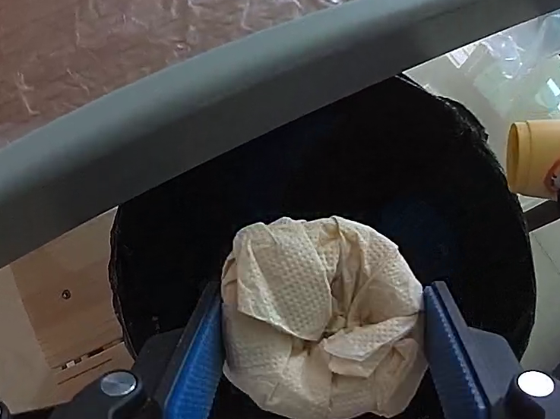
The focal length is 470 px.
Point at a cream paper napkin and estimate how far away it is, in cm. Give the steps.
Pixel: (321, 300)
Opposite edges: (224, 324), (420, 317)
Span in pixels = sqrt((420 - 224)^2 + (324 - 317)^2) = 196 px
True span ≈ 4.8 cm
Depth = focal length * true span / span in pixels = 470 * 4.8 / 196 = 11.5 cm
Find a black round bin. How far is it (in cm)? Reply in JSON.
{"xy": [444, 201], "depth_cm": 30.0}
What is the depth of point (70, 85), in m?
0.11
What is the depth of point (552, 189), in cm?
13.8
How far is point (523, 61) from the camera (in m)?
0.51
